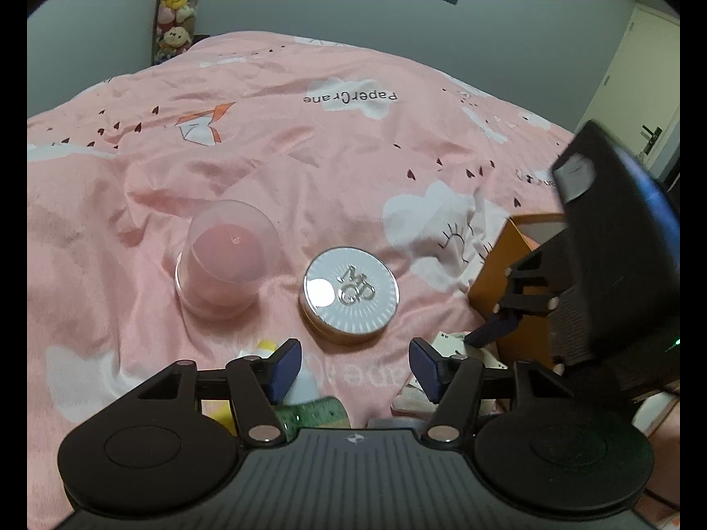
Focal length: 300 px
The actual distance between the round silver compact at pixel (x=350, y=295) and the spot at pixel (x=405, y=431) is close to 162 millimetres.
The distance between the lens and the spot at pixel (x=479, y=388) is 79 millimetres.
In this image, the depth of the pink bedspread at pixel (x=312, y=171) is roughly 277 millimetres.
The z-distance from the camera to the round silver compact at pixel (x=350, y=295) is 222 millimetres.
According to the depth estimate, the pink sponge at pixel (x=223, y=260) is 166 millimetres from the camera.
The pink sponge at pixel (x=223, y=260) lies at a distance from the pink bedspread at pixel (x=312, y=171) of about 146 millimetres.
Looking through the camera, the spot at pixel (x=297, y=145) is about 295 millimetres away.
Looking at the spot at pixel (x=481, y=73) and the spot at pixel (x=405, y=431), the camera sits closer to the spot at pixel (x=405, y=431).
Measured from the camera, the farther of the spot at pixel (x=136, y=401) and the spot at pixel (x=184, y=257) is the spot at pixel (x=184, y=257).
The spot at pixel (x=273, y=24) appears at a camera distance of 1370 millimetres.
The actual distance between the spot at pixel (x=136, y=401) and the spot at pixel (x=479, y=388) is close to 97 millimetres.
